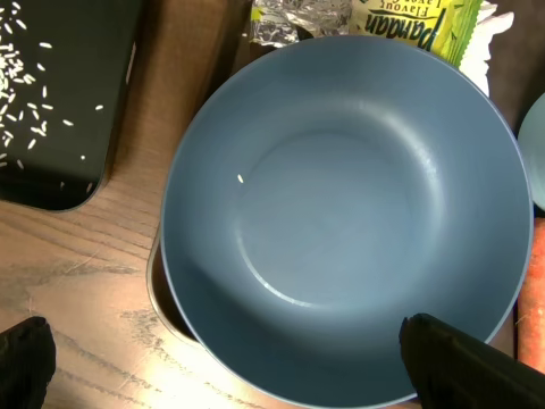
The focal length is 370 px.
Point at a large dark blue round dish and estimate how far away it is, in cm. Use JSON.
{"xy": [348, 210], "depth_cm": 24.3}
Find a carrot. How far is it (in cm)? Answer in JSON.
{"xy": [544, 300], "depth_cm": 22.8}
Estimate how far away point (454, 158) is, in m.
0.222
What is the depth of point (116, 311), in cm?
24.4
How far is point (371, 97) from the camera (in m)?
0.226
